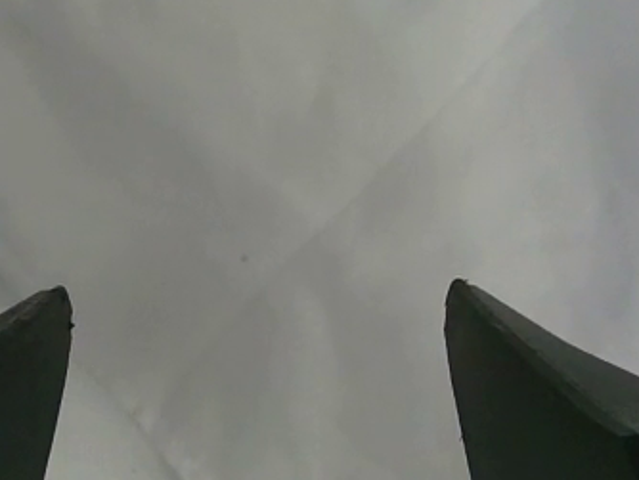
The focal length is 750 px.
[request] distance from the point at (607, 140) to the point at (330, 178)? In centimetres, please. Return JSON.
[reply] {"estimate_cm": 7.7}
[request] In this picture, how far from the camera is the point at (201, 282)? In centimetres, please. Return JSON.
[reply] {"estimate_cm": 19.6}
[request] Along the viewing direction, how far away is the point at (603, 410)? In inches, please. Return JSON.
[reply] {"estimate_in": 3.4}
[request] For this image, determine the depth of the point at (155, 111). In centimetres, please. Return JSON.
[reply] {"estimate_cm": 17.8}
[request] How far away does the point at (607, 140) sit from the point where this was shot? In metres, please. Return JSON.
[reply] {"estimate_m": 0.207}
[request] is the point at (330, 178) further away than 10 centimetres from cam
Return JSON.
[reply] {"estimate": true}
